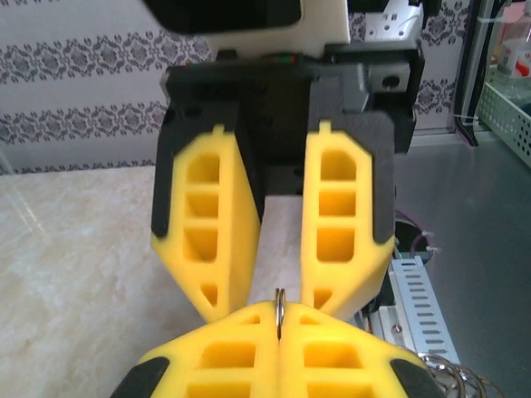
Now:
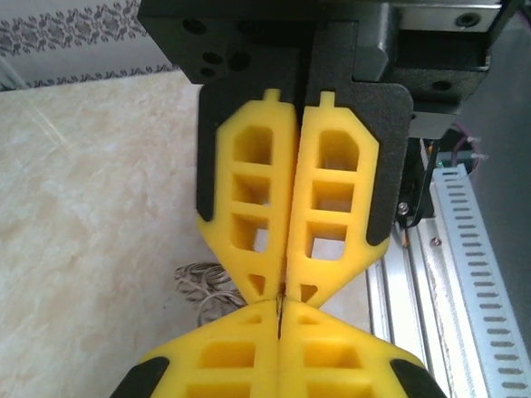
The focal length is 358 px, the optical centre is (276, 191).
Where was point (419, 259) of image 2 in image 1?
hidden
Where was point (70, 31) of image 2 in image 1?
[66, 126]
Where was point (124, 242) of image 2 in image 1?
[86, 326]
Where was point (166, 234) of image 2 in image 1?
[131, 318]
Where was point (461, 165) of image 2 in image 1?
[418, 257]
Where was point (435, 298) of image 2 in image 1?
hidden
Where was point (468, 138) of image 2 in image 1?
[423, 232]
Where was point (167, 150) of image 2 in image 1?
[142, 236]
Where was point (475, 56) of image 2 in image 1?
moved
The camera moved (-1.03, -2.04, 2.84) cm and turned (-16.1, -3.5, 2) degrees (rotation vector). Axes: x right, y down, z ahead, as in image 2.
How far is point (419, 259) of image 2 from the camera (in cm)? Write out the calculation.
In image 1: hidden, so can't triangulate
Depth by eye ≈ 37.3 cm
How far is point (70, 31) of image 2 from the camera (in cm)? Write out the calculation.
In image 1: (66, 126)
Lens distortion: small
Without the rotation = (66, 126) rotated by (16.1, 3.5, -2) degrees = (73, 26)
Parallax in y = 26 − 31 = -5 px, too small to triangulate
Depth by eye ≈ 68.9 cm
